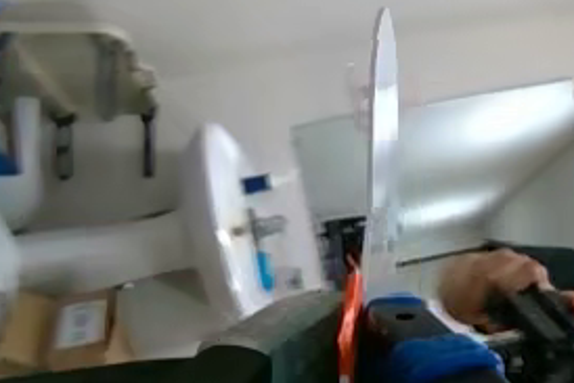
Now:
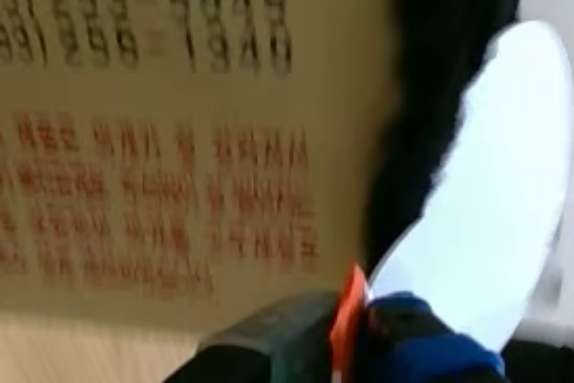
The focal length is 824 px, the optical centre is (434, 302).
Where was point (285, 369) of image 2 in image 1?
on the gripper
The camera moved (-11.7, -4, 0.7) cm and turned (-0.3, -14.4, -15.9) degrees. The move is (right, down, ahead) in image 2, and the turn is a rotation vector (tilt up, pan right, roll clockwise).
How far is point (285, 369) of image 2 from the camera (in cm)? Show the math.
Same point in image 1: it moves with the camera, so can't triangulate
Depth by eye ~ 9.3 cm
